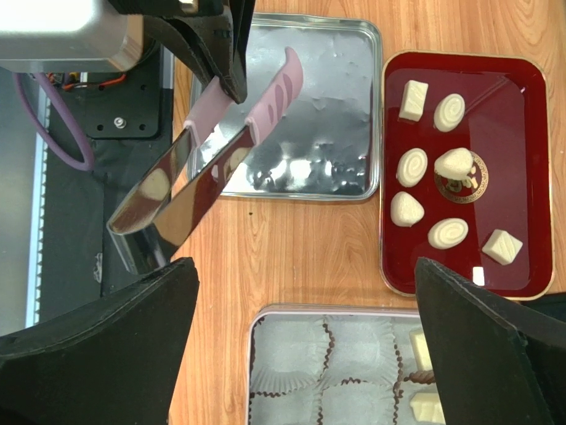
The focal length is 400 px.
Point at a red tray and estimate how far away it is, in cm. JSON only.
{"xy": [501, 131], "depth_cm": 40.2}
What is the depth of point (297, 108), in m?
0.397
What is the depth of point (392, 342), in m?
0.347
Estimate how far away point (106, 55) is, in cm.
10.3
